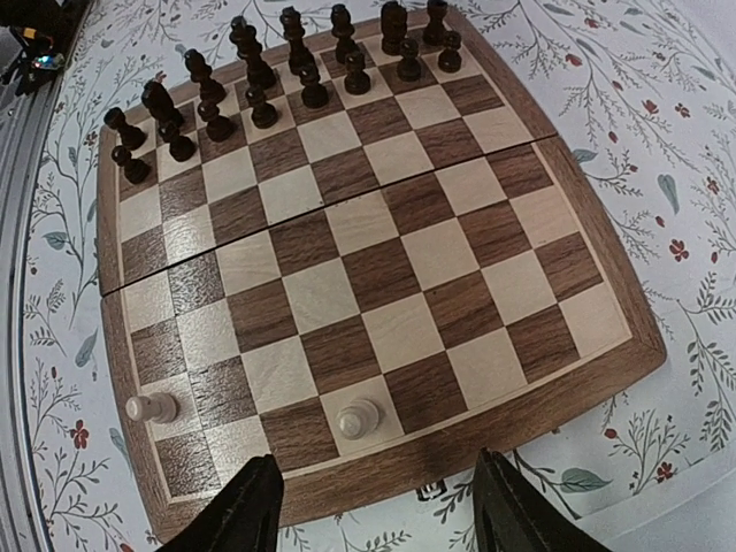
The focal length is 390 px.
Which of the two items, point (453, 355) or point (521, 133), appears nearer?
point (453, 355)

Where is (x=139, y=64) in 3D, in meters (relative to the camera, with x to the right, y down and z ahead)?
(-0.215, -0.195, 0.288)

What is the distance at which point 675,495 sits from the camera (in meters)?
0.158

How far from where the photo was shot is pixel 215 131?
0.694 feet

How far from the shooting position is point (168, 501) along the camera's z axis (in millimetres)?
157

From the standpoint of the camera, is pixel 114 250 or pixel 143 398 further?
pixel 114 250

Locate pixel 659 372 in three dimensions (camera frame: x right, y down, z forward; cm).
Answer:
(17.2, 5.9, 18.4)

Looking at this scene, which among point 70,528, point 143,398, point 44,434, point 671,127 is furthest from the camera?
point 671,127

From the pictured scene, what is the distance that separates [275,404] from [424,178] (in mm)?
135

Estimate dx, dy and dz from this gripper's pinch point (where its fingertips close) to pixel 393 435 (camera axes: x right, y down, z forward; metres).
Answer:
(0.009, 0.020, 0.071)

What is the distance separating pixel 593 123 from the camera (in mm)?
238

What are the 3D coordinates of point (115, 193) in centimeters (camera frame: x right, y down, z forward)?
(-16.3, -5.1, 21.3)

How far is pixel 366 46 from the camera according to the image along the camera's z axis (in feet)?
0.775

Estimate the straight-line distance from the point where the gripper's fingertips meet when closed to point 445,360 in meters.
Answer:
0.087

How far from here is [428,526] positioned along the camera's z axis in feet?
0.559

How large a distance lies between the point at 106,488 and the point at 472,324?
0.782ft

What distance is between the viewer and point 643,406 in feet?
0.588

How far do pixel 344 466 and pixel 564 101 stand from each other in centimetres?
27.4

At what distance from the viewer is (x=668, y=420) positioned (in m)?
0.175

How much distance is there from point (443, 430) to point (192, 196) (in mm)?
181

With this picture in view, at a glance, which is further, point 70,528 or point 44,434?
point 44,434

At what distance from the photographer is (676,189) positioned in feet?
0.718

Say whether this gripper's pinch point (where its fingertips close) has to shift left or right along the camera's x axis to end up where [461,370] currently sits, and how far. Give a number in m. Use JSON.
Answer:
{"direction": "right", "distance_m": 0.040}

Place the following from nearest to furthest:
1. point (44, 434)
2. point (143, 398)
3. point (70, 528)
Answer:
point (143, 398)
point (70, 528)
point (44, 434)

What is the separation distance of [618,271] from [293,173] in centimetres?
18.3

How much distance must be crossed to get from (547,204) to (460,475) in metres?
0.148

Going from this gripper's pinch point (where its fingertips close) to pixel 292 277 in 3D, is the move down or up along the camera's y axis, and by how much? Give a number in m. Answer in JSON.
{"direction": "up", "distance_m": 0.050}
